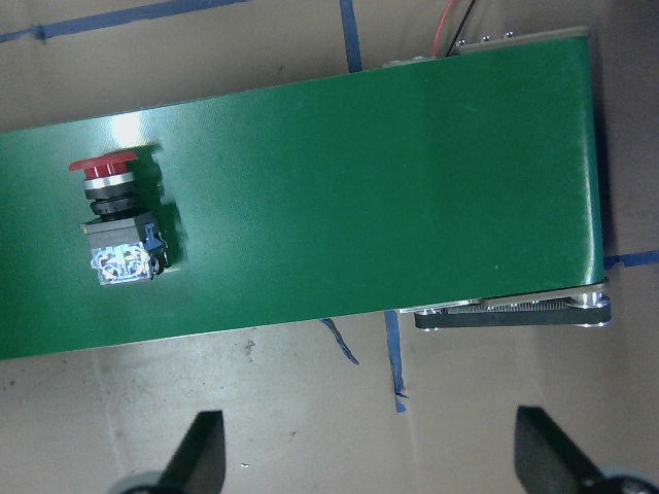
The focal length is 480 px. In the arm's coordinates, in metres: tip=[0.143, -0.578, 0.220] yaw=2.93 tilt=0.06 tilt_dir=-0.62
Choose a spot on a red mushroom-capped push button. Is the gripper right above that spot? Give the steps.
Red mushroom-capped push button: at (108, 165)
Going straight down, the gripper lands at: (363, 313)
Offset right in the image ≈ -0.154 m
Offset up in the image ≈ 0.100 m
Image right, in the arm's axes = (cos(yaw), sin(yaw)) = (cos(2.93), sin(2.93)) = (-0.978, 0.210)
Image up, in the arm's axes = (-sin(yaw), cos(yaw)) = (-0.210, -0.978)
Move = offset right × image right + offset up × image up = -0.154 × (-0.978, 0.210) + 0.100 × (-0.210, -0.978) = (0.130, -0.130) m
Target = tip + move = (0.143, -0.578) + (0.130, -0.130) = (0.273, -0.708) m
Length of the move = √(0.130² + (-0.130)²) = 0.184 m
Lined up (within 0.02 m)? 0.184 ≥ 0.02, so no
